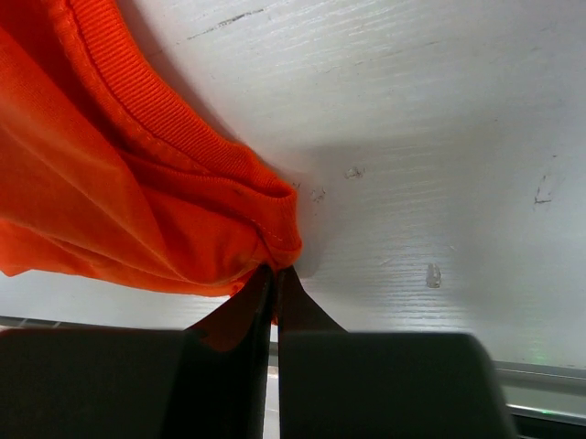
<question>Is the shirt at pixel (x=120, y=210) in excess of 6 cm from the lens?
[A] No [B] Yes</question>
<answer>[B]</answer>
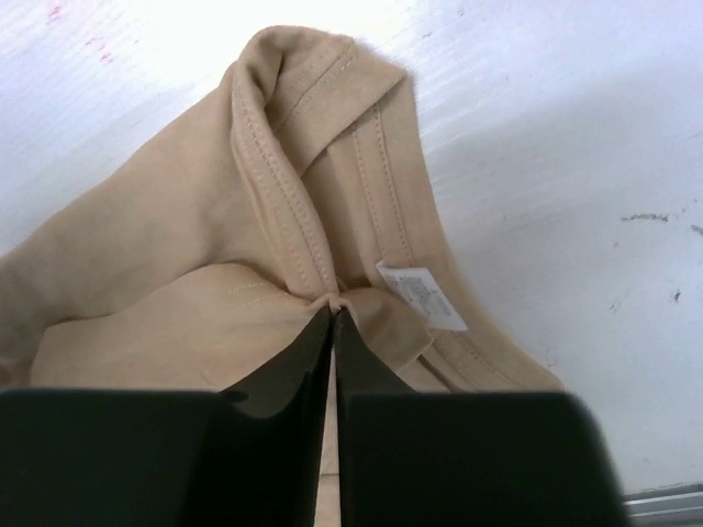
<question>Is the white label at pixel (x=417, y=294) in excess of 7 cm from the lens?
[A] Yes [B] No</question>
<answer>[A]</answer>
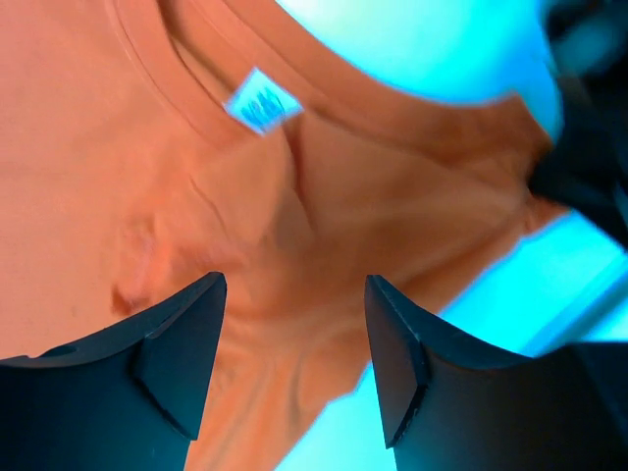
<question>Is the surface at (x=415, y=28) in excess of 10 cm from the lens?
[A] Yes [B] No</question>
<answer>[A]</answer>
